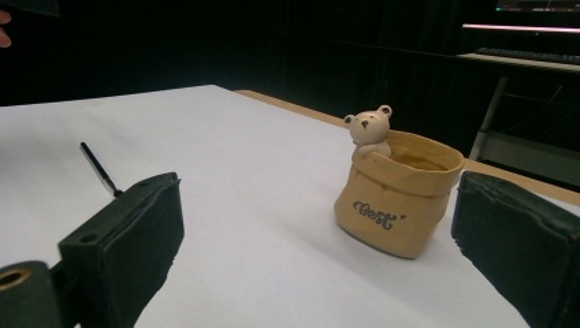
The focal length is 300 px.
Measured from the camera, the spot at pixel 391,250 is 22.7 centimetres away.
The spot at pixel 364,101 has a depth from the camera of 161.1 centimetres.
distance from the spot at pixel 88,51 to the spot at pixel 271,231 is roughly 112.3 centimetres
